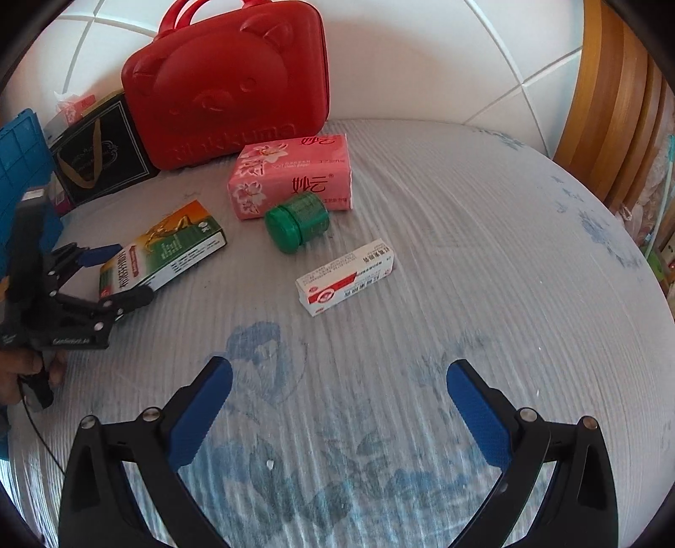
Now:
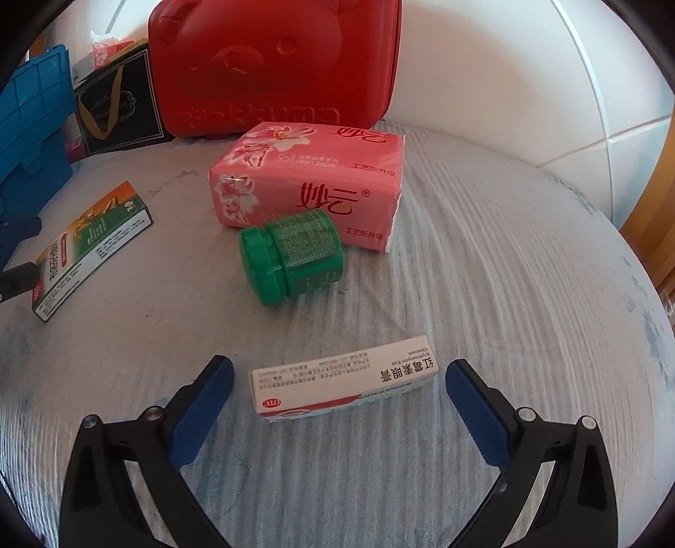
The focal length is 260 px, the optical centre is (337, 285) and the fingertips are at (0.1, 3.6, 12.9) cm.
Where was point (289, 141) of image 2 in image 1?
[274, 155]
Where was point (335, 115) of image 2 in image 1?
[292, 128]
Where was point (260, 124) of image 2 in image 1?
[246, 147]
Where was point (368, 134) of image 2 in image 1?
[321, 139]
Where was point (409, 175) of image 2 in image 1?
[355, 158]
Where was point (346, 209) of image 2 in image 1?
[321, 188]
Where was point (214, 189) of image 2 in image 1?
[232, 195]
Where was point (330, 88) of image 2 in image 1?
[285, 109]
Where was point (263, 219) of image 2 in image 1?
[270, 207]
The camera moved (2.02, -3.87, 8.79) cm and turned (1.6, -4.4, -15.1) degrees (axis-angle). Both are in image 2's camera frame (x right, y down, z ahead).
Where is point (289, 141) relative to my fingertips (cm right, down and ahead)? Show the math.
Match in image 1: (274, 155)
Lens distortion: large, but it has little effect on this depth
With the camera's turn undone = (274, 155) rotated by (-1.6, 4.4, 15.1) degrees = (329, 156)
Shift in x = 329 - 289 = 40 px
Pixels from centre = 329 - 337 = -8 px
Depth = (focal length * move right - pixels from centre * move ahead) / shift = (260 * 2.02 - (-8) * 8.79) / 40 = (525.2 - (-70.32)) / 40 = 595.52 / 40 = 14.9 cm
Right of the camera ~ -3.2 cm
Down from the camera ~ -9.4 cm
Offset = (right, down, depth) - fingertips = (-3.2, -9.4, 14.9) - (0.1, 3.6, 12.9) = (-3.3, -13.0, 2.0) cm
Between the fingers? no
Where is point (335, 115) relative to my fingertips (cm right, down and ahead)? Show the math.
Match in image 1: (292, 128)
Lens distortion: too large to triangulate
Depth by eye ~ 22.3 cm
Right of the camera ~ -0.2 cm
Down from the camera ~ -17.3 cm
Offset = (right, down, depth) - fingertips = (-0.2, -17.3, 22.3) - (0.1, 3.6, 12.9) = (-0.3, -20.9, 9.4) cm
Between the fingers? no
